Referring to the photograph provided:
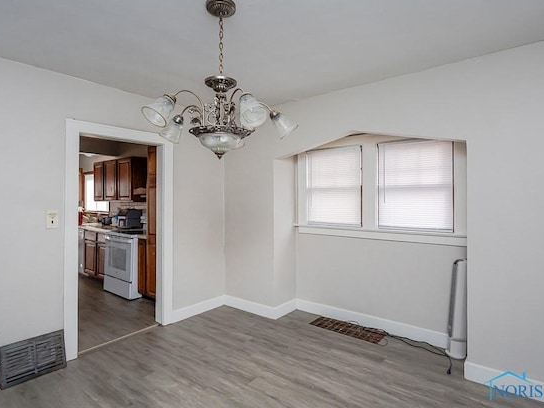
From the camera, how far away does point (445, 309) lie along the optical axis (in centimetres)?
315

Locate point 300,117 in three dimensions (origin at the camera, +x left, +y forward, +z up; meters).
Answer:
(-0.33, 3.74, 1.01)

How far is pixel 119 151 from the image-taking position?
18.7ft

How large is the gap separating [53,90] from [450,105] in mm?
3507

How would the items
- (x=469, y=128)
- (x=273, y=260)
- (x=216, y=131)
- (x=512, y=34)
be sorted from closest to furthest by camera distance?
(x=216, y=131) < (x=512, y=34) < (x=469, y=128) < (x=273, y=260)

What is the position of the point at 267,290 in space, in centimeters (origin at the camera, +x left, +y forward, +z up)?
(6, 401, -109)

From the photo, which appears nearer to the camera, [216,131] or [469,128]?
[216,131]

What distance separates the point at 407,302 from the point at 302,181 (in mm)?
1915

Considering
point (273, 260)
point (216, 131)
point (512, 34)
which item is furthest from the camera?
point (273, 260)

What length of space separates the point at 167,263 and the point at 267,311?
1.36 m

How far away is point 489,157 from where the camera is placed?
2552 mm

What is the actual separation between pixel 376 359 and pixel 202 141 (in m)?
2.53

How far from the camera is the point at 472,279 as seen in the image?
2626mm

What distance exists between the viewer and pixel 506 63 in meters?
2.48

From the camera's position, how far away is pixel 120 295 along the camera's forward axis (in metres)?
4.83

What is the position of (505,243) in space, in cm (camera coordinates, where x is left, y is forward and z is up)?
(-183, 248, -31)

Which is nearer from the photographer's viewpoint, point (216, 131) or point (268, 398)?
point (216, 131)

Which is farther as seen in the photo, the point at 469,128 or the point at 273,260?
the point at 273,260

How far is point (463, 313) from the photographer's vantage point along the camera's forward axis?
2845 millimetres

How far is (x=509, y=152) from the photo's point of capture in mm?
2467

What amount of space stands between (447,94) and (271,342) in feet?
9.46

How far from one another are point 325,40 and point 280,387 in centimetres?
267

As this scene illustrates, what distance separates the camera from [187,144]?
3988 millimetres
